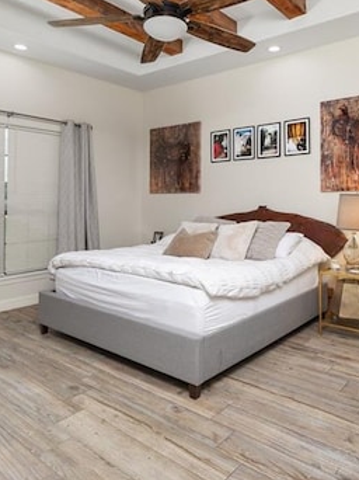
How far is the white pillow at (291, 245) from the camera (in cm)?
359.4
